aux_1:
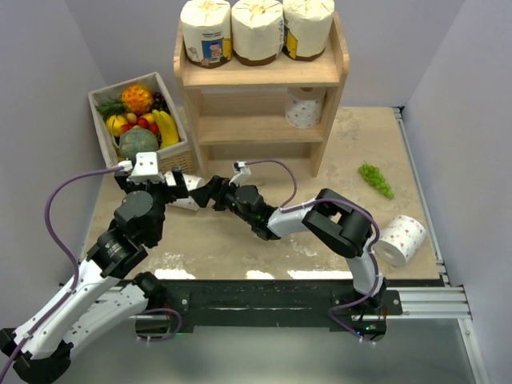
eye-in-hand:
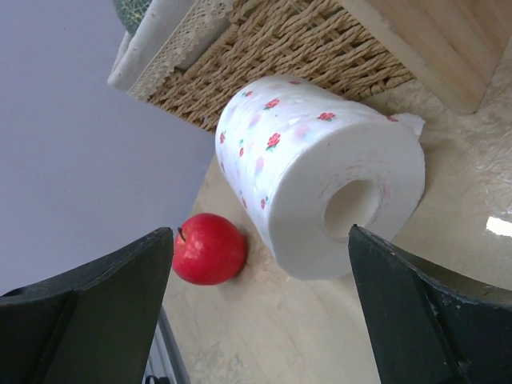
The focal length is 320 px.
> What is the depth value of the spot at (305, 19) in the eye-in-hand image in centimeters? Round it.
About 21 cm.
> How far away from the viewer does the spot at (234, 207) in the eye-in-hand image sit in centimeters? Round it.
About 41 cm.
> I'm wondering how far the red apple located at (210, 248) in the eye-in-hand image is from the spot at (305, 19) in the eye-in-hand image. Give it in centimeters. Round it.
About 21 cm.
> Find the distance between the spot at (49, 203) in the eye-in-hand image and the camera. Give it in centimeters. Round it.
About 45 cm.
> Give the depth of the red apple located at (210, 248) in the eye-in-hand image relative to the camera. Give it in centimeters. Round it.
About 31 cm.
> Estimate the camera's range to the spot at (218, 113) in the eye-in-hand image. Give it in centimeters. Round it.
About 35 cm.
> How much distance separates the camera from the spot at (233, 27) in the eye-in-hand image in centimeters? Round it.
About 22 cm.
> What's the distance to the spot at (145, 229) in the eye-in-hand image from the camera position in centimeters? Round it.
About 53 cm.
